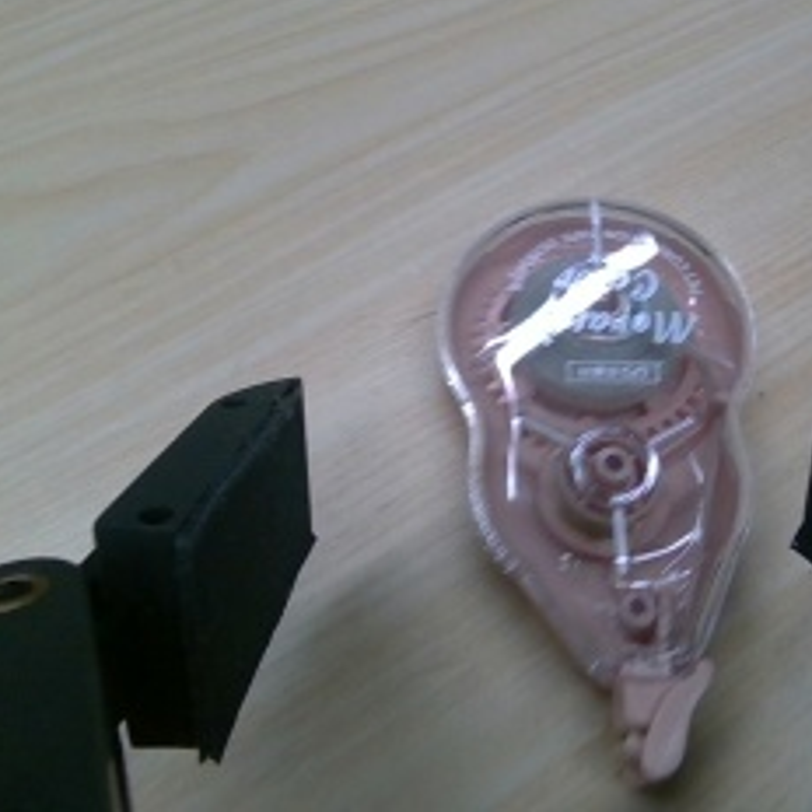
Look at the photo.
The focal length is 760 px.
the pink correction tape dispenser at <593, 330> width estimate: 0.04 m
